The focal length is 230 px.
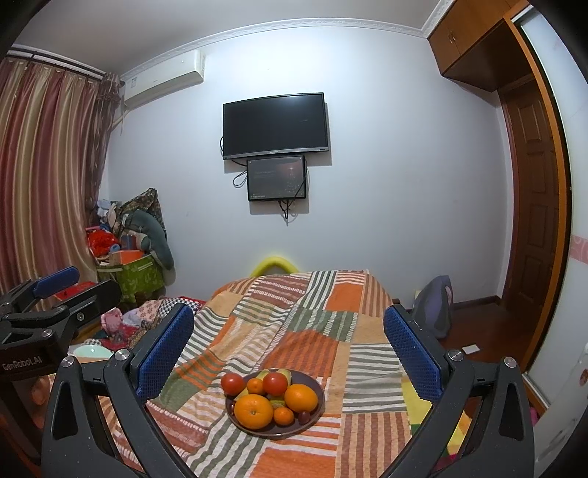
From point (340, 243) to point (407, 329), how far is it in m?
1.495

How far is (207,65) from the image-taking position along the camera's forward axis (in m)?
1.374

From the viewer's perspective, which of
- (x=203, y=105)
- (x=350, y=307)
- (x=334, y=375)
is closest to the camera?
(x=334, y=375)

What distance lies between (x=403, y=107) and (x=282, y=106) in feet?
2.895

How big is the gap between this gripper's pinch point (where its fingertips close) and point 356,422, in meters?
0.353

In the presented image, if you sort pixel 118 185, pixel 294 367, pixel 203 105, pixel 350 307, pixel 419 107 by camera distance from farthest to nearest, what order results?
pixel 118 185 → pixel 203 105 → pixel 419 107 → pixel 350 307 → pixel 294 367

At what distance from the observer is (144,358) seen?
0.067 m

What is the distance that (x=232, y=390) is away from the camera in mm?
364

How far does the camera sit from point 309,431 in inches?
11.41

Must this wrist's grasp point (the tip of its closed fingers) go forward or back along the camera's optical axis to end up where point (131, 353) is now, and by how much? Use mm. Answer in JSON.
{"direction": "back", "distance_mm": 64}

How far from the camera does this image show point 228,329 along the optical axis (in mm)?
644

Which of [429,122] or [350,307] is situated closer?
[350,307]

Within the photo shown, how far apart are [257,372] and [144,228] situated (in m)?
1.547

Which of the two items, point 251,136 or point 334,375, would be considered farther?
point 251,136

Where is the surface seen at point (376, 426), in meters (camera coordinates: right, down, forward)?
(0.158, 0.322, 0.280)

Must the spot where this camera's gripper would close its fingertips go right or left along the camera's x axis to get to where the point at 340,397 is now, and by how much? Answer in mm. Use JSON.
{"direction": "right", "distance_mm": 107}

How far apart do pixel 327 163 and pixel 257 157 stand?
469 millimetres

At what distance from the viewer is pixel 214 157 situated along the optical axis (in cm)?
152.9

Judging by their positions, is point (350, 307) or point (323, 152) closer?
point (350, 307)

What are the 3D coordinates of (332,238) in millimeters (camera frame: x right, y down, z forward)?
(310, -32, 1545)

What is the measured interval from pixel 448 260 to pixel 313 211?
1145 mm

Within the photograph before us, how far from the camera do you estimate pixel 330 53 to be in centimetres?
126.0

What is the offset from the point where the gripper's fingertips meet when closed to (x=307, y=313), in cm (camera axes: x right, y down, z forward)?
(6.4, 18.9, 58.2)

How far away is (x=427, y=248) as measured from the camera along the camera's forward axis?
1464mm

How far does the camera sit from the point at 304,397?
12.91 inches

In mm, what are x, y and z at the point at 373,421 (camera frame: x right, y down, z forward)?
(154, 318, 291)

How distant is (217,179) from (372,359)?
4.921 ft
